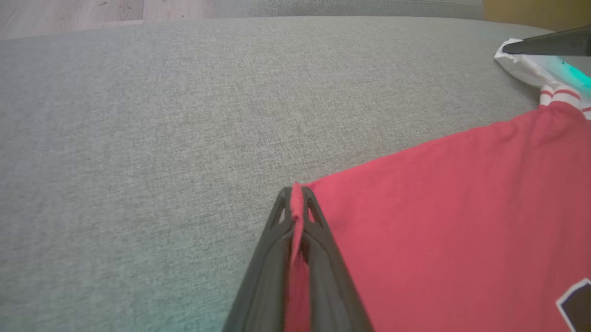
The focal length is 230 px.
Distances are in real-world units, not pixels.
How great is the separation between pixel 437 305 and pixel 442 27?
313 millimetres

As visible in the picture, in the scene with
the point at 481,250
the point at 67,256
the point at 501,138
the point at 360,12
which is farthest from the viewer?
the point at 360,12

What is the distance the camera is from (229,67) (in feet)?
0.538

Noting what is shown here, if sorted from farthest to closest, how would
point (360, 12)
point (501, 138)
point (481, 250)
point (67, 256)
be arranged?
point (360, 12) > point (501, 138) > point (481, 250) > point (67, 256)

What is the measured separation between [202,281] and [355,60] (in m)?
0.192

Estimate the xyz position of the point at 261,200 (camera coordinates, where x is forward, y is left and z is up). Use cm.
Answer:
(11.4, 1.7, -1.2)

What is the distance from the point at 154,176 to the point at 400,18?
0.316 meters

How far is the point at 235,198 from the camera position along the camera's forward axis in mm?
113

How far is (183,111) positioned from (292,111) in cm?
6.7

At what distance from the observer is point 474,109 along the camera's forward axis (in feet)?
0.566

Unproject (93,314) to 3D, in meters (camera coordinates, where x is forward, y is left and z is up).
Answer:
(0.083, 0.079, -0.054)

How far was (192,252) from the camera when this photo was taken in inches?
3.86

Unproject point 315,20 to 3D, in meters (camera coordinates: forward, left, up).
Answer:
(0.235, -0.021, 0.165)

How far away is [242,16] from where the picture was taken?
1.266 feet

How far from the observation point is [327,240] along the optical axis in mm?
74

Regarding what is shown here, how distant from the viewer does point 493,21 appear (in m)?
0.513

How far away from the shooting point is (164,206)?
0.349 feet

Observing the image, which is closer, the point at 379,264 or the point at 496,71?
the point at 379,264

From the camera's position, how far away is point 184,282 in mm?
92

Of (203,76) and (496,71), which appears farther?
(496,71)

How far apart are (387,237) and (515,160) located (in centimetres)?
11.3
